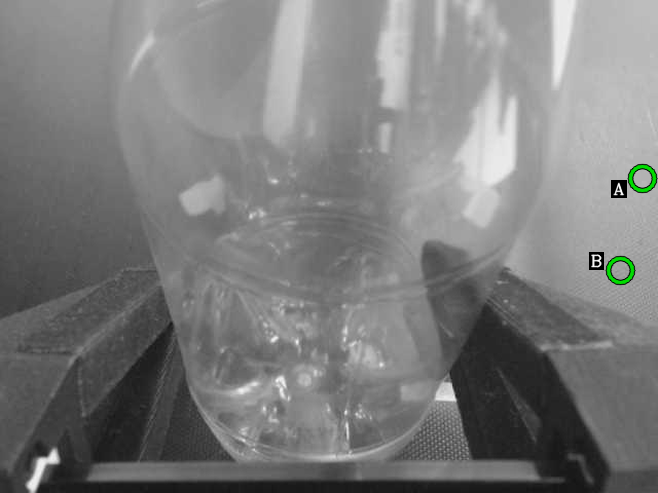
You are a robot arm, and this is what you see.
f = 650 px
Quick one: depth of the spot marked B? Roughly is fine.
182 millimetres
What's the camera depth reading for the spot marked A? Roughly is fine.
196 millimetres
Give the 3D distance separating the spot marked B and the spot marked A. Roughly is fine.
33 millimetres
